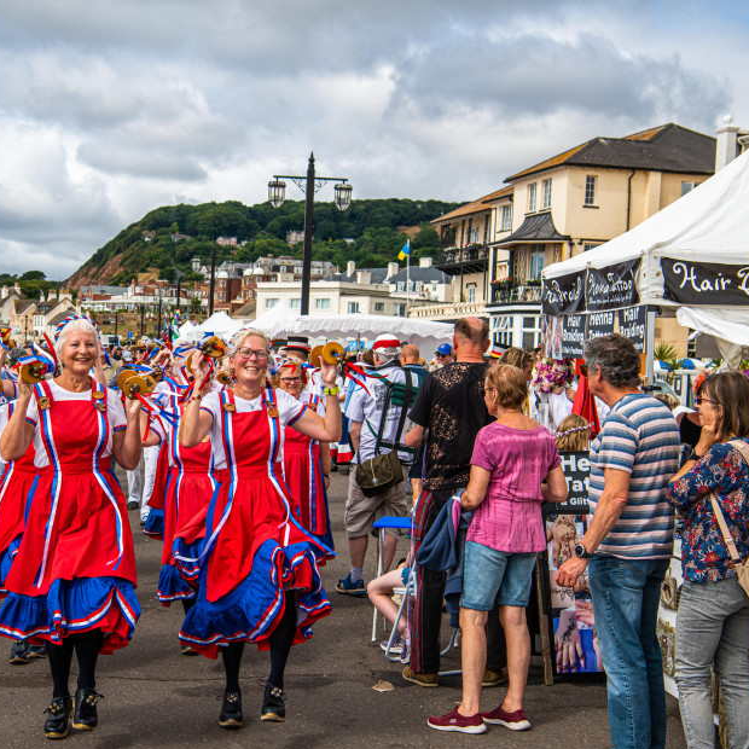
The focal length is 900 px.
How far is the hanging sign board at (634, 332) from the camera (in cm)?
713.7
